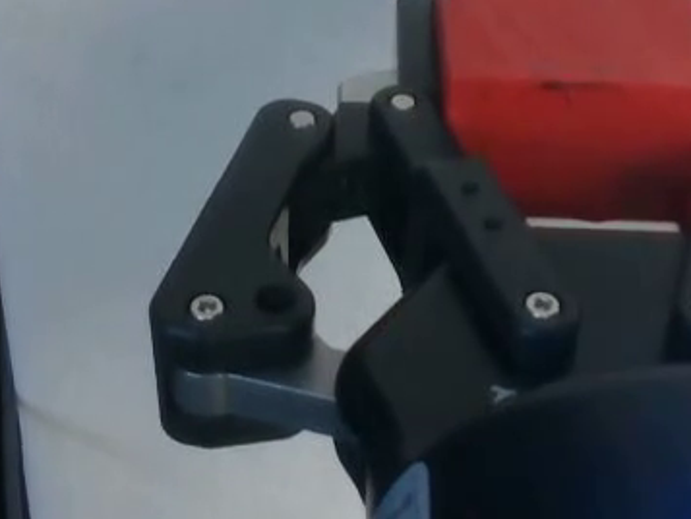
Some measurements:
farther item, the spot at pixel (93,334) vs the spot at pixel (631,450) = spot at pixel (93,334)
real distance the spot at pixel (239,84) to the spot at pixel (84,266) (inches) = 4
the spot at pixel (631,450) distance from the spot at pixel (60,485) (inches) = 19
